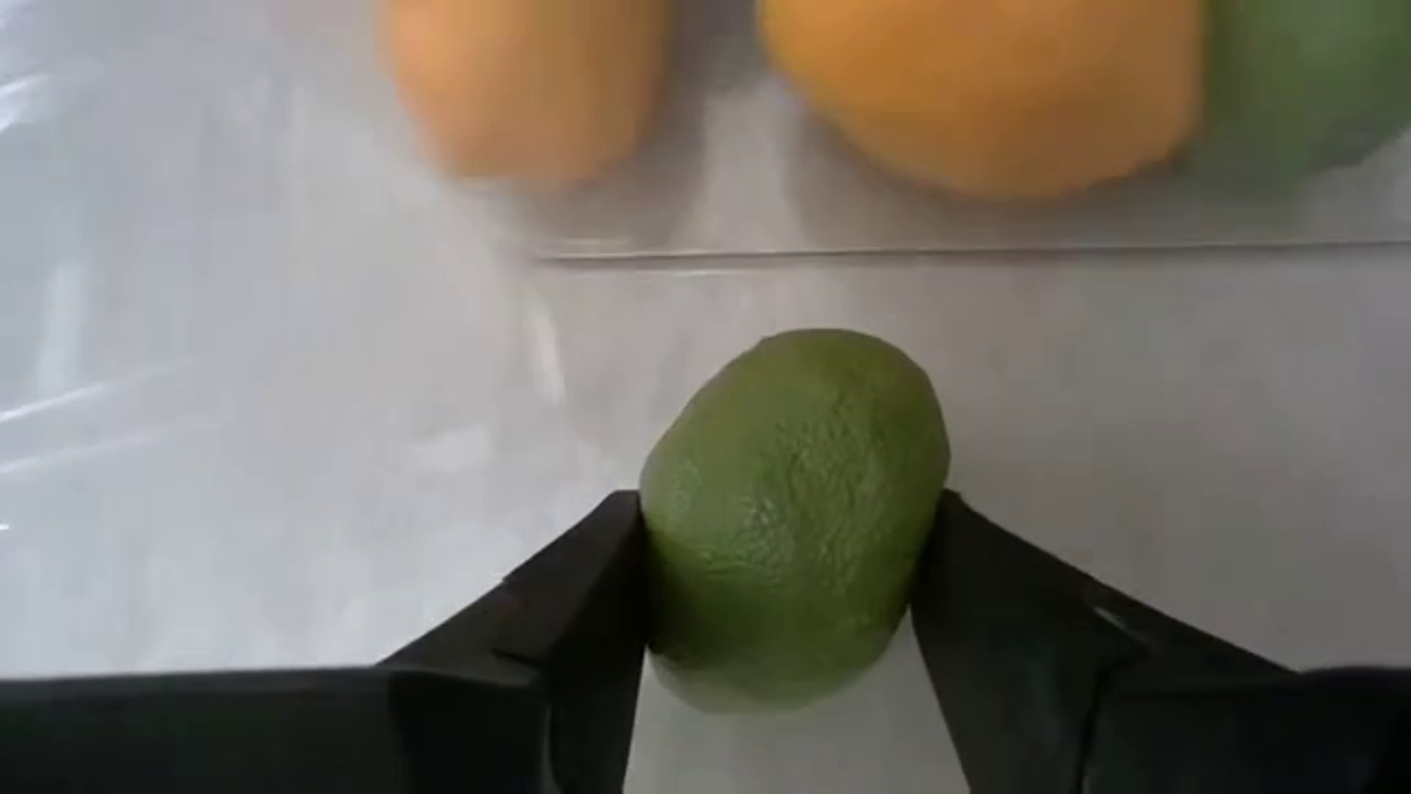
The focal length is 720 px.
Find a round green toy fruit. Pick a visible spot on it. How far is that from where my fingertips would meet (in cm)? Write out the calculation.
Where the fingertips would meet: at (778, 528), depth ≈ 11.0 cm
Round green toy fruit: at (801, 455), depth ≈ 8.8 cm
Ahead = object depth - fingertip depth = 8.8 - 11.0 = -2.2 cm
Right of the fingertips ≈ 0.1 cm
Down from the fingertips ≈ -1.3 cm
Distance = sqrt(ahead^2 + right^2 + down^2) = sqrt((-2.2)^2 + 0.1^2 + (-1.3)^2) = 2.6 cm
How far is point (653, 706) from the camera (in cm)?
13.0
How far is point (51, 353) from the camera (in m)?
0.18
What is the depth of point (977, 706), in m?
0.08
